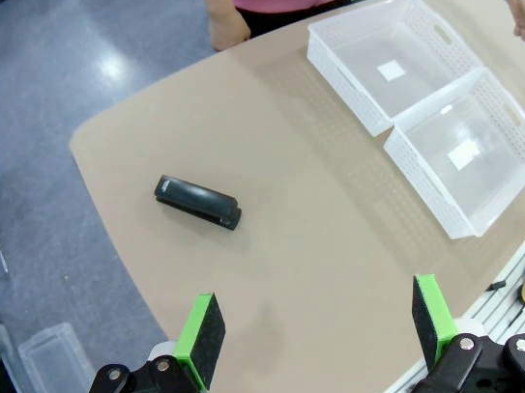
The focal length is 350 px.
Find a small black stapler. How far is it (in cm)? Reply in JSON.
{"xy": [214, 207], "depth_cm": 43.2}
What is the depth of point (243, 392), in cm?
41.4
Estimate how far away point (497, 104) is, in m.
0.60
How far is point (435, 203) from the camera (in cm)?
51.6
